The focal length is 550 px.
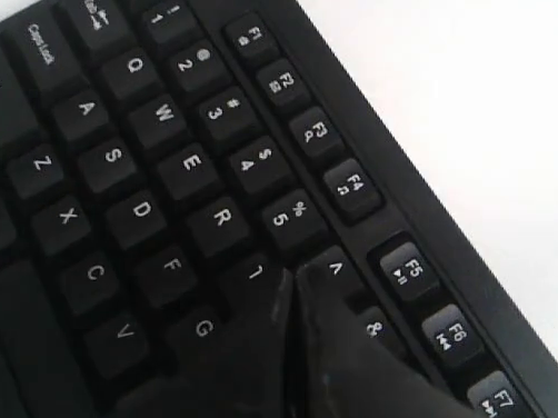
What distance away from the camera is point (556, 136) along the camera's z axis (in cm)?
17.2

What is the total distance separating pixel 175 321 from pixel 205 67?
7.6cm

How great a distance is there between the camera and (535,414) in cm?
13.6

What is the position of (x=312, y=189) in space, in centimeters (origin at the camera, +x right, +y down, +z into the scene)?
(1.0, -0.6, 15.6)

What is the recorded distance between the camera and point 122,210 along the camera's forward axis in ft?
0.514

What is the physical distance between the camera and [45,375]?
0.148 metres

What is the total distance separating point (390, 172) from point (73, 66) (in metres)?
0.102

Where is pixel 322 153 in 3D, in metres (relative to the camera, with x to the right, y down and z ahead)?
(0.013, -0.016, 0.156)

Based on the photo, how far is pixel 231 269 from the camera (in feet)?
0.493

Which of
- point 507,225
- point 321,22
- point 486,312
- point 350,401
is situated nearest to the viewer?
point 350,401

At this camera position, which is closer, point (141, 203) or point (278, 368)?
point (278, 368)

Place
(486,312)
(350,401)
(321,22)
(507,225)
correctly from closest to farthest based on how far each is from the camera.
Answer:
(350,401) < (486,312) < (507,225) < (321,22)

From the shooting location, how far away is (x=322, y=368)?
0.076 meters

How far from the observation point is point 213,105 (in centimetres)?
16.3

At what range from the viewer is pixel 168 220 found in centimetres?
15.6

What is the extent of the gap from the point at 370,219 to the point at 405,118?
0.140 ft

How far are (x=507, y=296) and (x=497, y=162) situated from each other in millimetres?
46

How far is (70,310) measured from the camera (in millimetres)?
152

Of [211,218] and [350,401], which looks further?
[211,218]

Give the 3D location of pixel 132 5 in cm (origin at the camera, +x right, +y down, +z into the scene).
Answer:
(-4.7, -6.5, 17.4)

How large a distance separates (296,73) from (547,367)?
10.4cm

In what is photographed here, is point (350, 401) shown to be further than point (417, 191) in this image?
No

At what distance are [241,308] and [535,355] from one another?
0.248 feet
